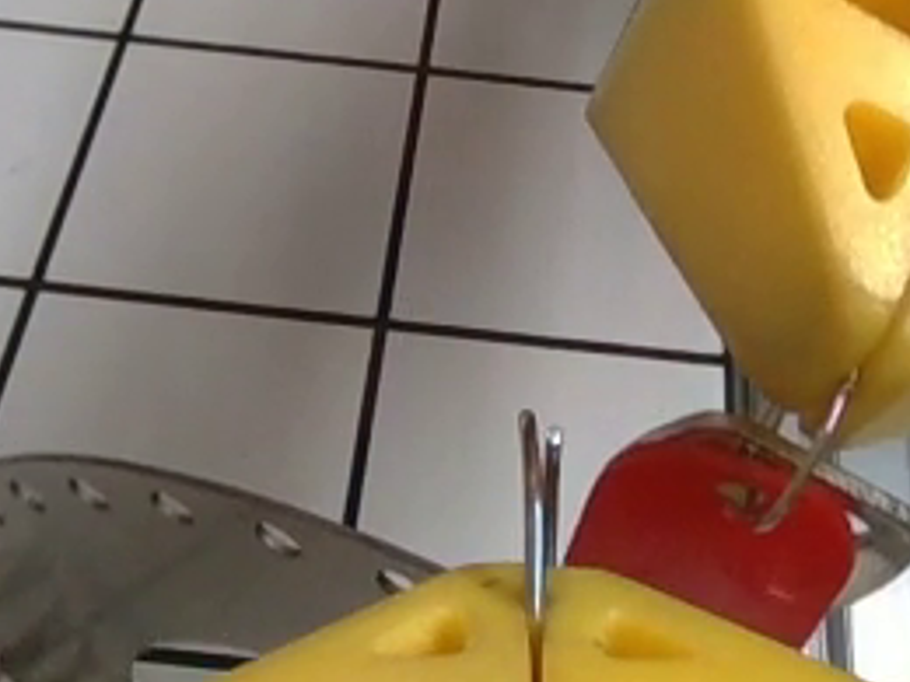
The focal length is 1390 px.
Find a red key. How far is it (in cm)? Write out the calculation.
Location: (670, 515)
Edges: (601, 480), (851, 571)
Size in the image = √((851 - 601)² + (571 - 480)²) = 266 px
Actual size ≈ 2.0 cm
Distance from the camera = focal length · actual size / size in the image = 1390 · 2.0 / 266 = 10.5 cm
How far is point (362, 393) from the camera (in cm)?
37.9
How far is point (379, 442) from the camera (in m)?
0.370
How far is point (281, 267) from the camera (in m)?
0.404
